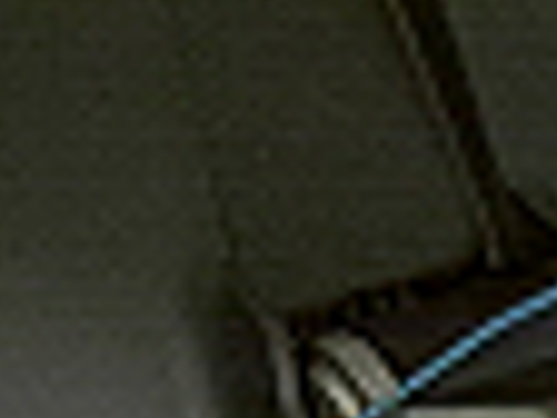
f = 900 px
* **depth at pixel (x=174, y=174) (cm):** 48.7
* **pixel (x=382, y=333) depth (cm):** 43.8
* **pixel (x=64, y=204) observed depth (cm):** 47.2
* **Euclidean pixel (x=353, y=74)–pixel (x=64, y=204) (cm):** 21.1
* **camera range to pixel (x=452, y=174) (cm):** 59.0
* **Euclidean pixel (x=174, y=174)–pixel (x=552, y=403) (cm):** 22.8
* **pixel (x=353, y=74) camera depth (cm):** 58.5
